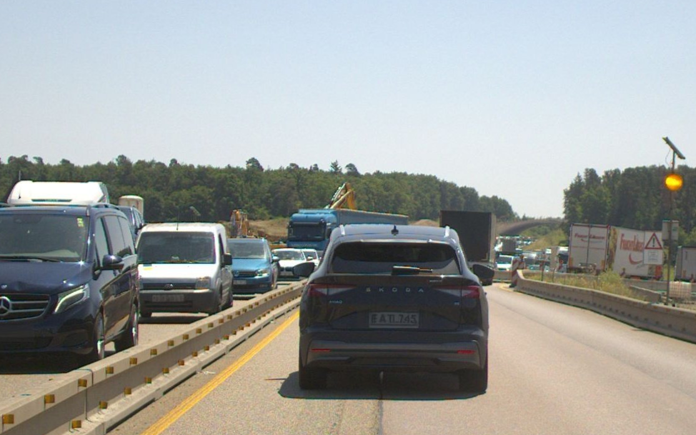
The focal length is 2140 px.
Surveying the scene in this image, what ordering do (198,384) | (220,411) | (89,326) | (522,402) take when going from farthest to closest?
1. (89,326)
2. (198,384)
3. (522,402)
4. (220,411)

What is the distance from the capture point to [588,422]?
58.1 feet

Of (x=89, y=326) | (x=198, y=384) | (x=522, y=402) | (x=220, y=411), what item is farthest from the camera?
(x=89, y=326)

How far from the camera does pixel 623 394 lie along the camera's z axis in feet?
69.0

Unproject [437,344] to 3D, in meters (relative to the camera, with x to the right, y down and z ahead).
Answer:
(0.80, 1.13, 19.09)

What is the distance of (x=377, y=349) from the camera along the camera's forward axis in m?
19.1

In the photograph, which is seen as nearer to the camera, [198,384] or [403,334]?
[403,334]

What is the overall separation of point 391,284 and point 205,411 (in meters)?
2.09

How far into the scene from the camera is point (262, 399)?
1965cm

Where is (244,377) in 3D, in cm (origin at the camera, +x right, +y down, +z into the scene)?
(-110, 169, 2280)

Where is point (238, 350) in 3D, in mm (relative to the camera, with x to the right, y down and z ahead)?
(-1348, 1632, 26546)

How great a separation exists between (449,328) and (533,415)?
1.31 metres

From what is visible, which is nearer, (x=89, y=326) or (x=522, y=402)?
(x=522, y=402)

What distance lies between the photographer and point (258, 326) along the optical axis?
3078 cm

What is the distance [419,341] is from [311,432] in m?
2.97

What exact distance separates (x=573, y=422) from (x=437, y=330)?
1.80 meters

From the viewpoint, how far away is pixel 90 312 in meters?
24.0

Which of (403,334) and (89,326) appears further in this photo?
(89,326)

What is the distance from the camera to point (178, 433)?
16.2 metres

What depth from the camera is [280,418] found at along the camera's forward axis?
17615 mm

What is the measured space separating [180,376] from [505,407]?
10.8 ft

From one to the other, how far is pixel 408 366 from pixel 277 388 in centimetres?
223

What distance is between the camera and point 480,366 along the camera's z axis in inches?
751
